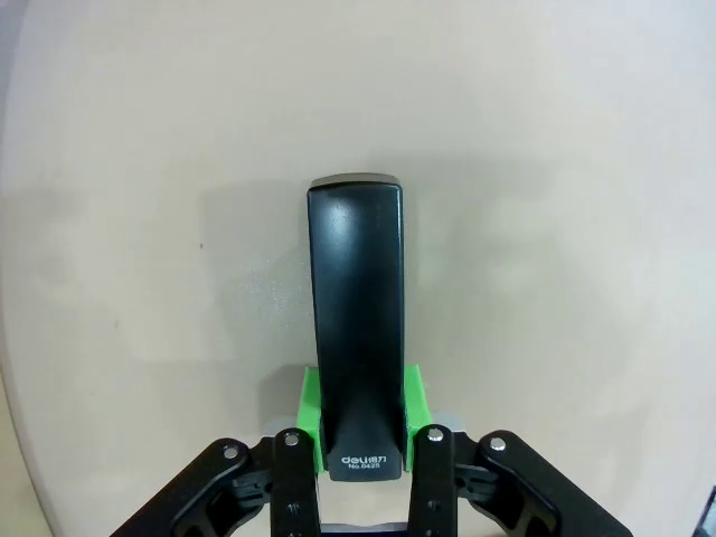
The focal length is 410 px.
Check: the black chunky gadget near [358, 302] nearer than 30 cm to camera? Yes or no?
Yes
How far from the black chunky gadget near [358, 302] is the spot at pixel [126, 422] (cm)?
14.6 cm
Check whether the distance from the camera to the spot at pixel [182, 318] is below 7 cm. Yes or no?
No
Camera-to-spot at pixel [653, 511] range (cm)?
18.4 cm
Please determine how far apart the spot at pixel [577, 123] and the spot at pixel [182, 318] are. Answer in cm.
20.2 cm
